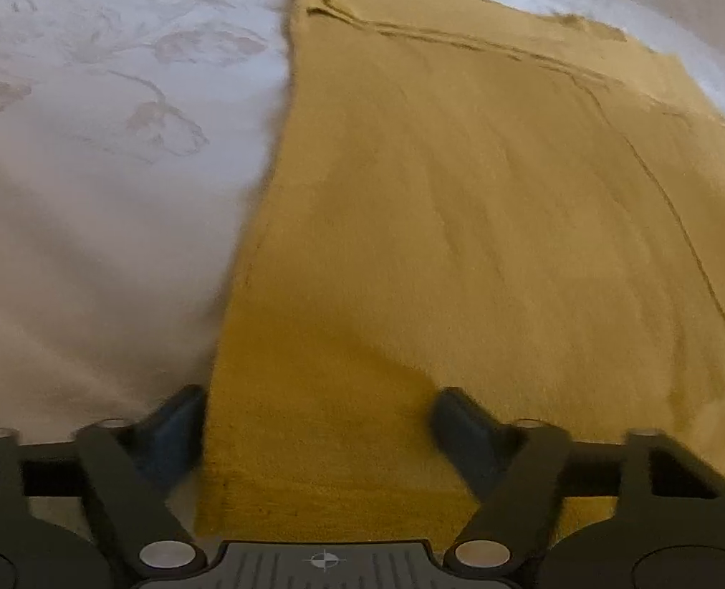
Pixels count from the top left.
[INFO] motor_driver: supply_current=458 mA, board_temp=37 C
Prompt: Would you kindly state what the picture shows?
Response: The picture shows a yellow cloth item with stitched seams spread on a light, faintly patterned fabric surface, with a dark gripper in the foreground.

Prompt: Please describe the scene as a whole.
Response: A mustard-yellow piece of fabric, with visible seams and a folded edge near the top, lies on a pale cloth surface that bears a faint floral pattern. The dark fingers of a gripper extend into view along the bottom of the picture, partly over the yellow fabric.

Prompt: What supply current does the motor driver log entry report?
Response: The log entry reports a supply current of 458 mA.

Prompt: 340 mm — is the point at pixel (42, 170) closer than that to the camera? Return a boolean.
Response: true

